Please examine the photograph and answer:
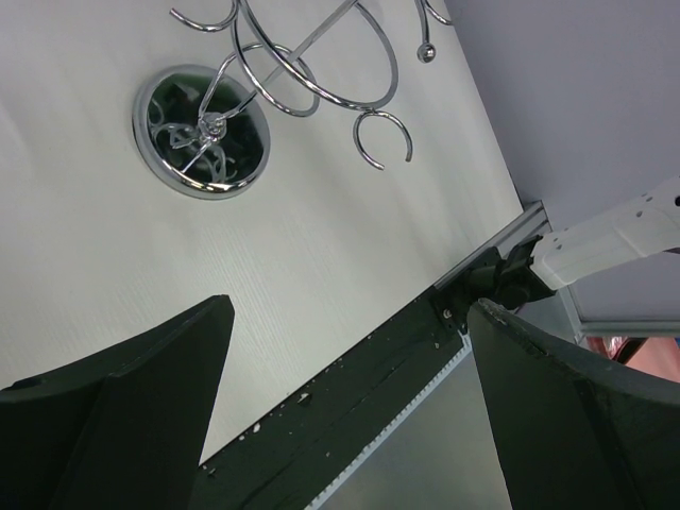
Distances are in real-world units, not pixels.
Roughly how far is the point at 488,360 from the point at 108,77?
17.65 inches

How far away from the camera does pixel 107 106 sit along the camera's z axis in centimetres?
40.4

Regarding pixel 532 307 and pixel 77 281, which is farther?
pixel 532 307

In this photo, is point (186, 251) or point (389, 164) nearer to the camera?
point (186, 251)

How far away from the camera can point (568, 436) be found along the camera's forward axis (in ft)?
0.265

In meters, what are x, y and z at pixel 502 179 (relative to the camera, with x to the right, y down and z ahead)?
(0.303, -0.148, 0.800)

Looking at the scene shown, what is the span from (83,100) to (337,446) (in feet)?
1.512

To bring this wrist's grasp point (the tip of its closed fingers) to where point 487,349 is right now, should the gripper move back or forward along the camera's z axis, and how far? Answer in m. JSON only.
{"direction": "back", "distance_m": 0.020}

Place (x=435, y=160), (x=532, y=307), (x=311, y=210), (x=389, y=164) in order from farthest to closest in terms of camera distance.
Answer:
(x=532, y=307) → (x=435, y=160) → (x=389, y=164) → (x=311, y=210)

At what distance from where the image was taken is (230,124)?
463 millimetres

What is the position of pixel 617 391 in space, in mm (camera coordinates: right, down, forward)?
(46, 23, 69)

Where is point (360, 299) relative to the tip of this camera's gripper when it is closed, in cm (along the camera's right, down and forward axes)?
(2.0, 3.9, 40.7)

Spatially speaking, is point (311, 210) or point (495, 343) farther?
point (311, 210)

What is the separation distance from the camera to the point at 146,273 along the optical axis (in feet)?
1.327

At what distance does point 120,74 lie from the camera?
415mm

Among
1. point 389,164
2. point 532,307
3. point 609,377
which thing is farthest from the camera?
point 532,307

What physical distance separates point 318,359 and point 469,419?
0.294 metres

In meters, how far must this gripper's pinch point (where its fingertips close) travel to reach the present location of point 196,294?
0.321

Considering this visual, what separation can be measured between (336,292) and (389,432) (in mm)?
201

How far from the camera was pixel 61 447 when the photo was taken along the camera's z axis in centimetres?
6.4

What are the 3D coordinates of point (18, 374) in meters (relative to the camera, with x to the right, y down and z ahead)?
(-0.268, 0.097, 0.336)

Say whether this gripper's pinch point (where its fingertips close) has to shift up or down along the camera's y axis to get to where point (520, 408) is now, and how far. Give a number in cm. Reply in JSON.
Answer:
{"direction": "down", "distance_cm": 1.9}

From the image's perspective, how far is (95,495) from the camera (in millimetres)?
75

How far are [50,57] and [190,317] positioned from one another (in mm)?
401

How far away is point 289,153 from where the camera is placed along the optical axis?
1.713ft

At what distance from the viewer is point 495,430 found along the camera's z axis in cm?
12.2

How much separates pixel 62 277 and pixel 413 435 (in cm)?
46.5
